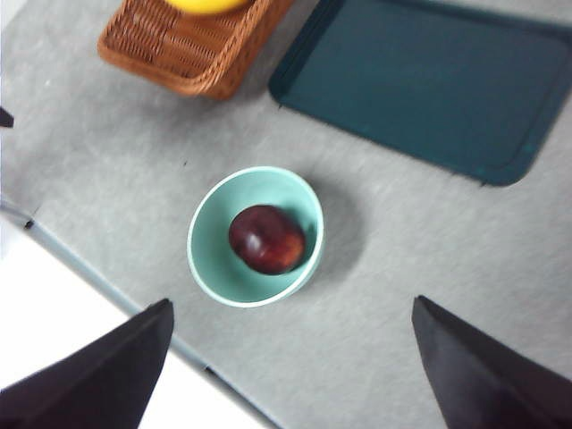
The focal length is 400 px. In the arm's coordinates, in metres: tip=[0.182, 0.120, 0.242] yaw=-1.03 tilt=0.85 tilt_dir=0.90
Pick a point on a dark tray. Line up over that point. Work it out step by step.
Dark tray: at (429, 80)
Where the gripper would land: (397, 359)
Error right in the image ≈ 0.052 m
Error up in the image ≈ 0.244 m
Image right, in the arm's axes = (cos(yaw), sin(yaw)) = (cos(-1.03), sin(-1.03)) = (0.515, -0.857)
Image up, in the arm's axes = (-sin(yaw), cos(yaw)) = (0.857, 0.515)
Move = error right × image right + error up × image up = 0.052 × (0.515, -0.857) + 0.244 × (0.857, 0.515) = (0.236, 0.081) m
Target = tip + move = (0.182, 0.120) + (0.236, 0.081) = (0.418, 0.201) m
Length of the move = √(0.236² + 0.081²) = 0.250 m
Lined up before the move (within 0.02 m)? 0.250 ≥ 0.02, so no
